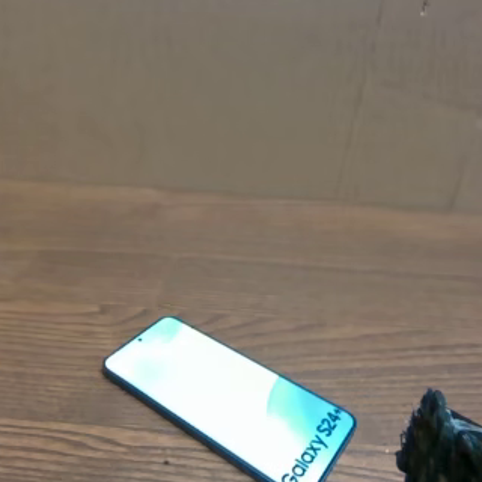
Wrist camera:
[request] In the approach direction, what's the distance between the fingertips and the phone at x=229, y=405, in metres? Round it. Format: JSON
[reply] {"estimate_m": 0.16}
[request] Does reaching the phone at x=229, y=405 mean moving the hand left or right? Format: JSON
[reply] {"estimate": "right"}
